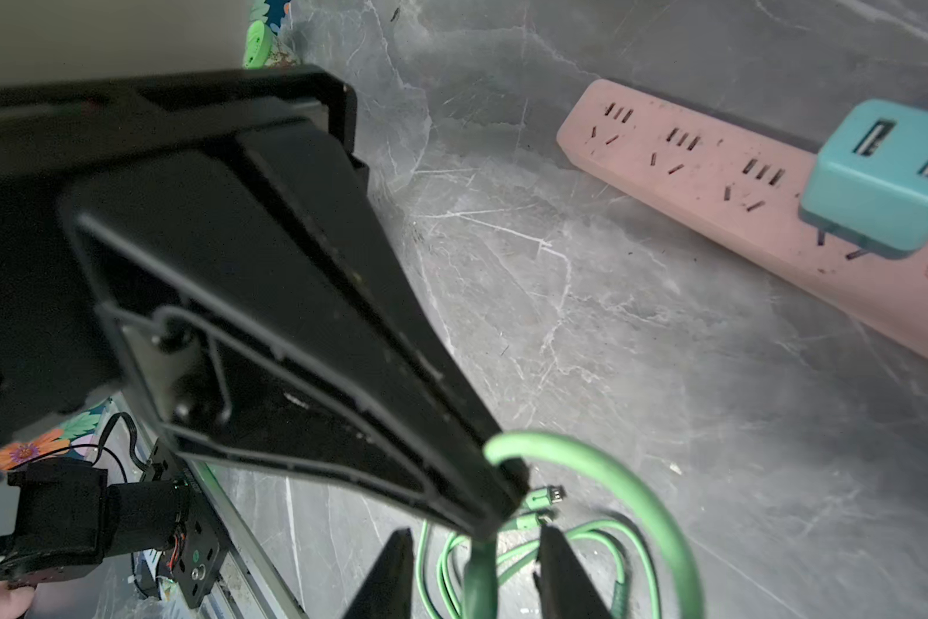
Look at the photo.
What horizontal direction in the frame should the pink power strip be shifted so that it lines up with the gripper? left
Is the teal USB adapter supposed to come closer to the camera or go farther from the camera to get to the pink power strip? farther
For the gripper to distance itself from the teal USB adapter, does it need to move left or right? left
